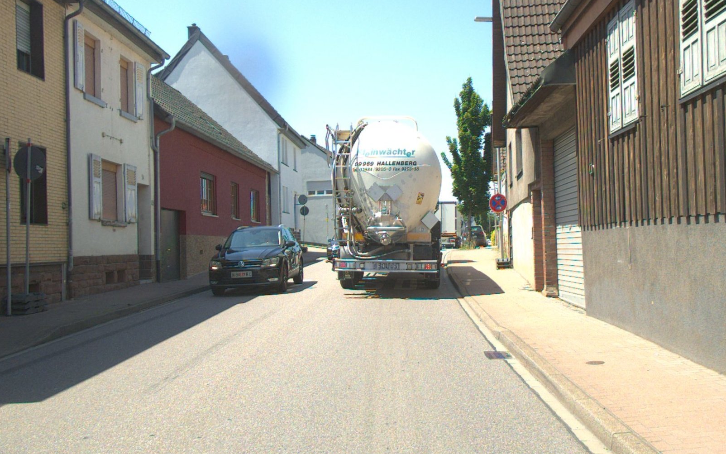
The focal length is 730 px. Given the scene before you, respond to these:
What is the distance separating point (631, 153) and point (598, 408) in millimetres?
4093

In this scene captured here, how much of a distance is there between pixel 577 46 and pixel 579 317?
3973 mm

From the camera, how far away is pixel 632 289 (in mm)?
9117

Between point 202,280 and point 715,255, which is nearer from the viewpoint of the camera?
point 715,255

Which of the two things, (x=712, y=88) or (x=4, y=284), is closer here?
(x=712, y=88)

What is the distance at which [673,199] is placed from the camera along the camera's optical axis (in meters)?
7.52

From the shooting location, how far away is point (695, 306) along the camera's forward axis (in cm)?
713

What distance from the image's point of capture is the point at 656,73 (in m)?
7.98

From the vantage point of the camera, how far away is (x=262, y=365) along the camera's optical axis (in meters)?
8.06

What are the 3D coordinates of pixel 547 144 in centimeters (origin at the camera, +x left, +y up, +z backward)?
(-388, 165, -1531)

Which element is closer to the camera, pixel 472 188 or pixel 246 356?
pixel 246 356

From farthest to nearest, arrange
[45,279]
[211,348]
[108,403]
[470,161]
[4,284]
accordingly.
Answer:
[470,161], [45,279], [4,284], [211,348], [108,403]

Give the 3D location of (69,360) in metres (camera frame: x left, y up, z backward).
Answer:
(3.65, -1.58, -9.15)

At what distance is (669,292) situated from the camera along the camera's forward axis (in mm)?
7833

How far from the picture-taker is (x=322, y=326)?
11.3m

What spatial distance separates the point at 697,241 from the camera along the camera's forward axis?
23.1 feet

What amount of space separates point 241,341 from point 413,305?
534 cm

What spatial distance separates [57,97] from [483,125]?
34.1m

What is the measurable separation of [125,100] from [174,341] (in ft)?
36.2

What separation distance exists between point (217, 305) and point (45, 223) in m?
3.71

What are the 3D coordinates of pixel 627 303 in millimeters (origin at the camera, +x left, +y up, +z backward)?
(-3415, -938, -9378)

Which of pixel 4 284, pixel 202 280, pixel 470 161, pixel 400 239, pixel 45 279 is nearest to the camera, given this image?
pixel 4 284

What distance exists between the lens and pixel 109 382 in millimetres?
7464
